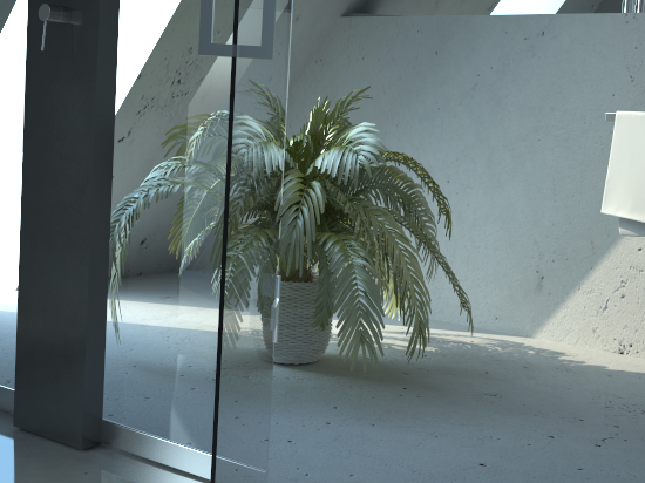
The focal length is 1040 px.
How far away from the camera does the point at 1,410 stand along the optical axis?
2670 millimetres

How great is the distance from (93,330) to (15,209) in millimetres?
427

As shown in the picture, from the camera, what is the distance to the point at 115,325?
240 centimetres

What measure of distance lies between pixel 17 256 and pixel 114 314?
37cm

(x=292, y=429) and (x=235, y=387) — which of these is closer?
(x=235, y=387)

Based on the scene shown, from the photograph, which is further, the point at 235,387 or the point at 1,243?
the point at 1,243

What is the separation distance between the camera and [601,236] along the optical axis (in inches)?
150

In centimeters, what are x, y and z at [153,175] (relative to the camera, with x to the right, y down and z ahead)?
(-38, -15, 230)

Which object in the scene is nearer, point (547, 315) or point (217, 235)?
point (217, 235)

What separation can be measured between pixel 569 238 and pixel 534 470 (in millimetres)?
1588

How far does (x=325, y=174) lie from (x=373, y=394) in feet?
2.35

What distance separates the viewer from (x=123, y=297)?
238 cm

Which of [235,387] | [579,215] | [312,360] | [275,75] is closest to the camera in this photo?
[235,387]

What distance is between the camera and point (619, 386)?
3.31 metres

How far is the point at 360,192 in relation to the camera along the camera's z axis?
3.38 meters

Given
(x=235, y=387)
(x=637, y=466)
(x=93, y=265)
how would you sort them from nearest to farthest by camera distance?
(x=235, y=387) → (x=93, y=265) → (x=637, y=466)

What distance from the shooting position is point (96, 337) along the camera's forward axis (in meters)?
2.40

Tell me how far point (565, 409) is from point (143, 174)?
143 cm

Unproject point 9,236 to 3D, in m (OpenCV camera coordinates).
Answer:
(-0.79, -0.01, 2.62)

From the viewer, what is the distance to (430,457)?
8.20ft

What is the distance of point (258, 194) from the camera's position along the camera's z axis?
4.84ft

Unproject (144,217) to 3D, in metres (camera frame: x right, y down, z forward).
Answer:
(-0.40, -0.05, 2.33)

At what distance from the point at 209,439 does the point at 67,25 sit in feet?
3.23
